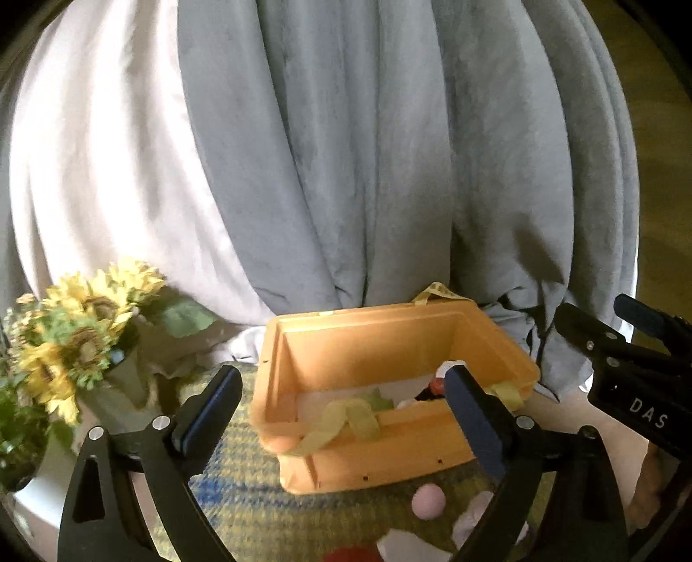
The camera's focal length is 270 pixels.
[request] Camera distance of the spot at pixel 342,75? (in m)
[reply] 0.241 meters.
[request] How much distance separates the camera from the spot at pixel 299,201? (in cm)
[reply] 30.1 centimeters.
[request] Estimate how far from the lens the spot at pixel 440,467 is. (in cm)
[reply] 25.6 centimeters.
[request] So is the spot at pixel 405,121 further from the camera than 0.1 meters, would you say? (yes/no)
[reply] Yes.
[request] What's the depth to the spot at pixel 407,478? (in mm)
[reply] 250 millimeters.
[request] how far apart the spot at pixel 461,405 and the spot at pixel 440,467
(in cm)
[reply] 25.0 centimeters.
